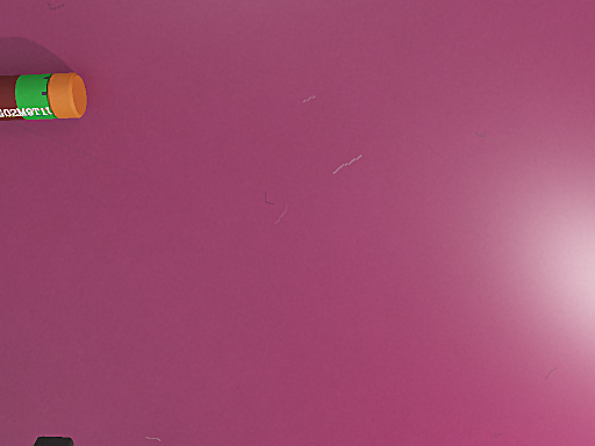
What distance separates the spot at pixel <544, 250> from the camera (inches)?
10.4 inches.
What distance separates the spot at pixel <392, 267> from the camera (inches)?
10.5 inches.
What distance separates the spot at pixel <274, 162> from the camera (inches)?
9.5 inches.
What distance separates the spot at pixel <120, 274> from the camera (inches)?
10.4 inches.
What distance separates the spot at pixel <544, 6> from the camera (inches)?
8.5 inches.
What distance separates the spot at pixel <540, 395> from the camera (inches)?
12.0 inches.
